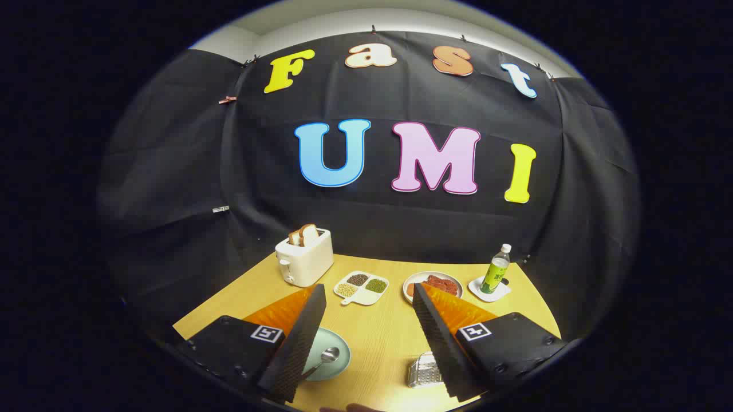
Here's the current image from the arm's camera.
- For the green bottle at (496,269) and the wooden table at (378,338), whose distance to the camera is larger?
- The green bottle
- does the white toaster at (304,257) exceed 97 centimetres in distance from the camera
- No
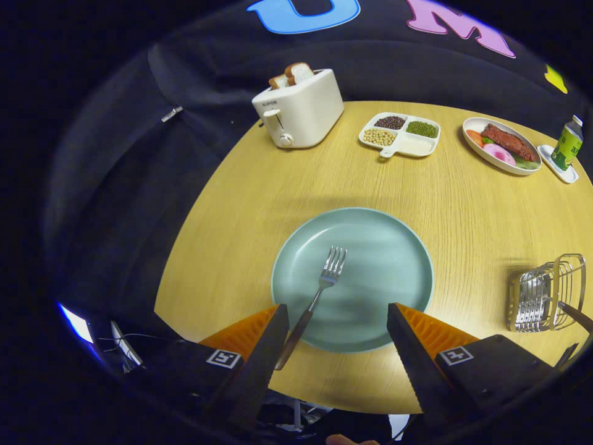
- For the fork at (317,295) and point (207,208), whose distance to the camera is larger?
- Point (207,208)
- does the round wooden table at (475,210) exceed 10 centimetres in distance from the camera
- Yes
